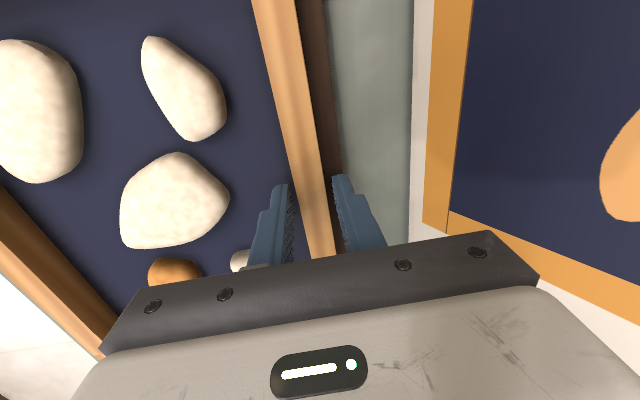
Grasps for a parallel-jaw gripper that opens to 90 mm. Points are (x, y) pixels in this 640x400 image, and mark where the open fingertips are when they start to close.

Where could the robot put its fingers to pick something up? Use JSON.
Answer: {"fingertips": [[148, 110], [232, 67]]}

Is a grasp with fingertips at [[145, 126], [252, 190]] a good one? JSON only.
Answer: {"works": false, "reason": "slips"}

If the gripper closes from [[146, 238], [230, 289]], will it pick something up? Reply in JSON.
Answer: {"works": false, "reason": "finger_hits_object"}

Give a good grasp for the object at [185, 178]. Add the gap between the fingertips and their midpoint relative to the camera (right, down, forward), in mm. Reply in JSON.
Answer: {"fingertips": [[114, 166], [214, 241]], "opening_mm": 77, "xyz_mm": [-102, 5, 171]}

